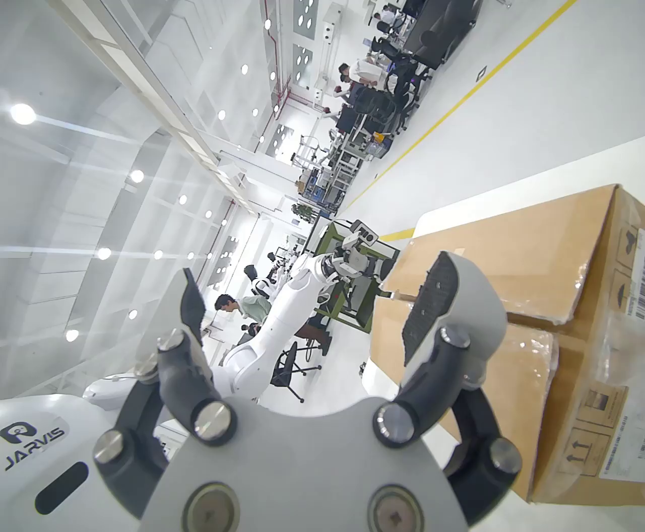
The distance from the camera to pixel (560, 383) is 0.5 ft.
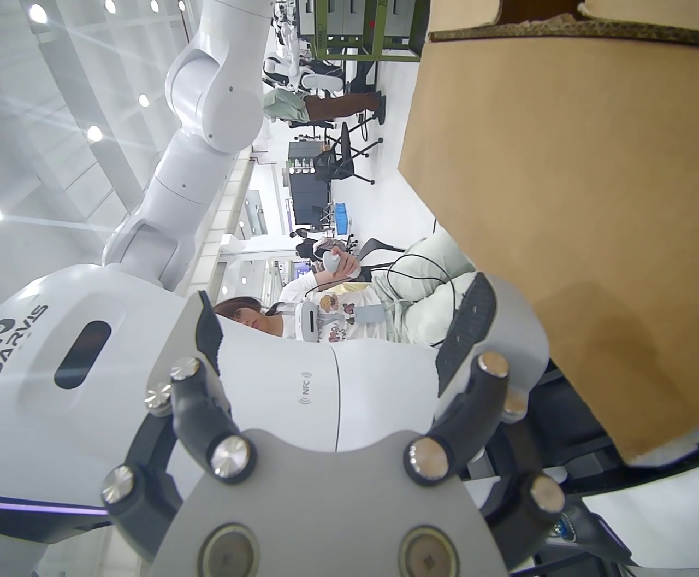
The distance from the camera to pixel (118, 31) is 11.7 ft.
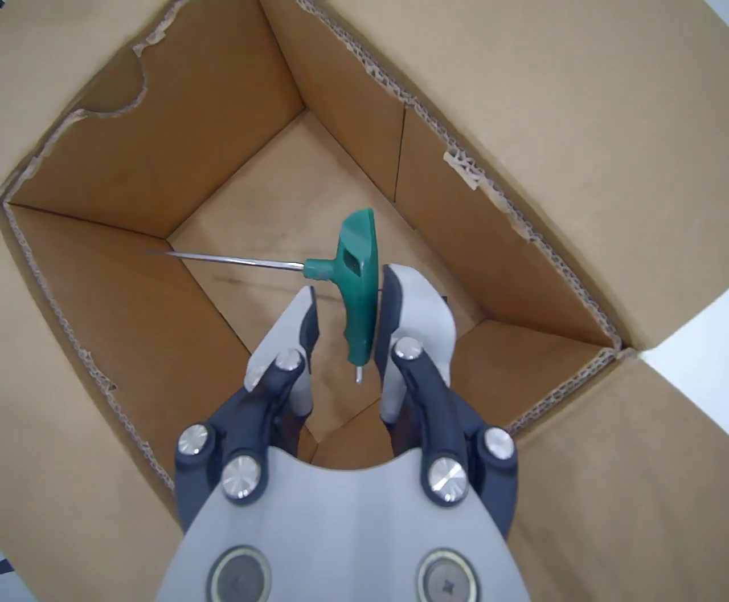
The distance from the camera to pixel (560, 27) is 0.3 ft.
